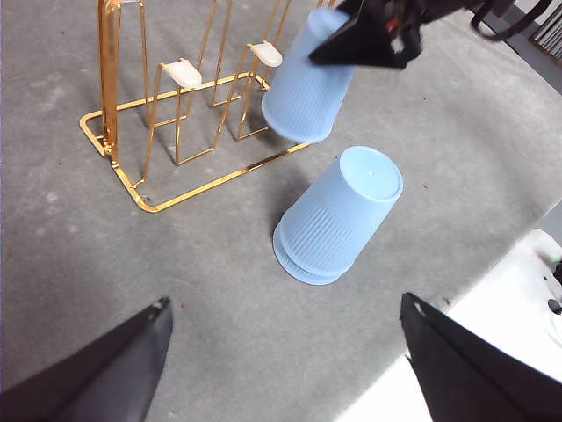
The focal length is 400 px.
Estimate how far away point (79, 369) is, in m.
0.082
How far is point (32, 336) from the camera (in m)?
0.290
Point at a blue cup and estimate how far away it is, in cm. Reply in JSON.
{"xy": [320, 235], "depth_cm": 34.0}
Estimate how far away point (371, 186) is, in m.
0.304
